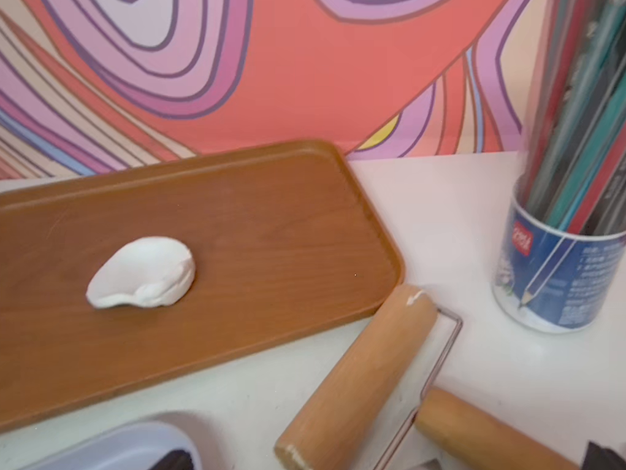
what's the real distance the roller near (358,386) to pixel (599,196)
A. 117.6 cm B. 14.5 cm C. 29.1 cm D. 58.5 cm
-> B. 14.5 cm
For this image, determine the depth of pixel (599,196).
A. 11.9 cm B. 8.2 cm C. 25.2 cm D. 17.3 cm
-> D. 17.3 cm
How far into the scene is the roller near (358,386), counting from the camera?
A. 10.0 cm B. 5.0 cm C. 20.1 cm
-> C. 20.1 cm
